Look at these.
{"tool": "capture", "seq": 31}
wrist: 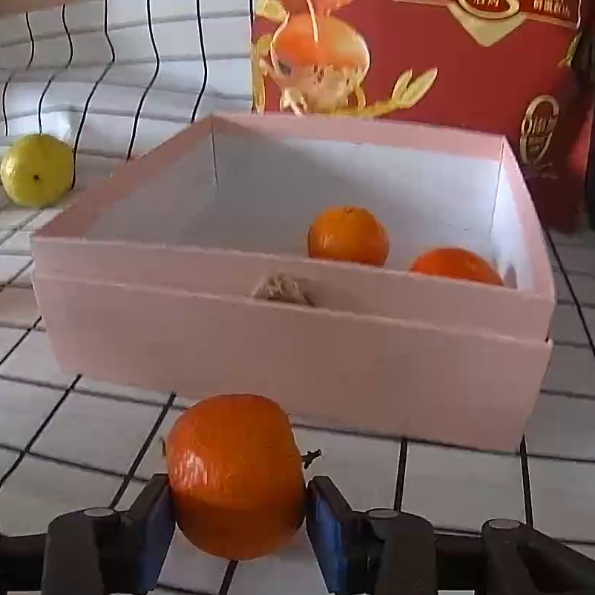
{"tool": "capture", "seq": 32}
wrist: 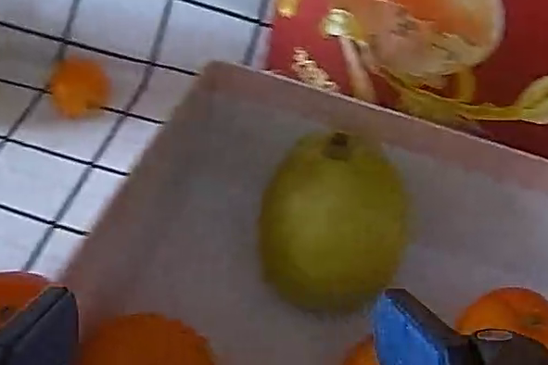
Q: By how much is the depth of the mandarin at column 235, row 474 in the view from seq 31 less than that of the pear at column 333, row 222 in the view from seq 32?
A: 0.117 metres
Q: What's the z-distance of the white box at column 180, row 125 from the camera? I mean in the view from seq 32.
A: 0.253 metres
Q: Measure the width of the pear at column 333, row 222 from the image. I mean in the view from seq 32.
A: 0.055 metres
